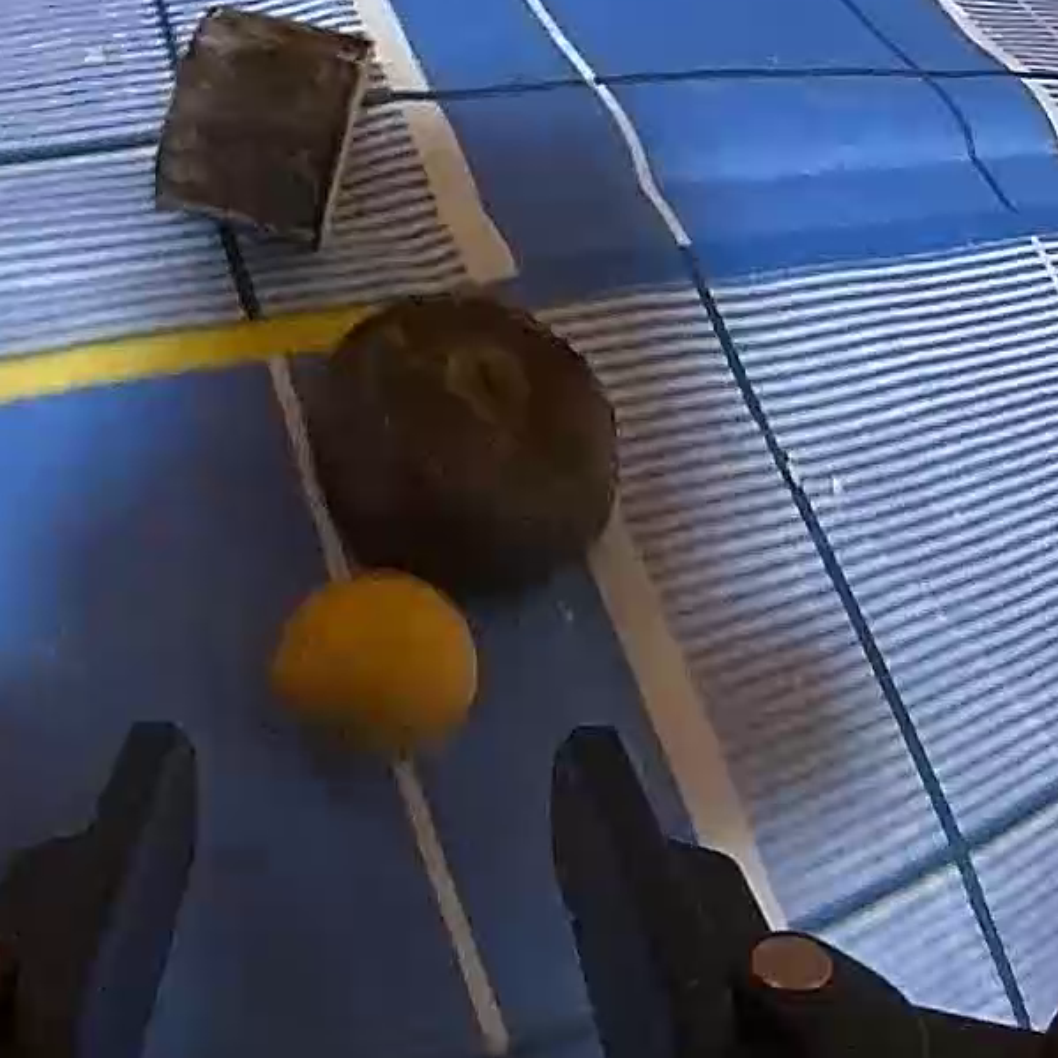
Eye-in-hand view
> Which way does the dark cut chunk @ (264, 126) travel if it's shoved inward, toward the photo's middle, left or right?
Right.
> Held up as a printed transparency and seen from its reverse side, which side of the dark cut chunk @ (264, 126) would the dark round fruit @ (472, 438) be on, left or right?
Left.
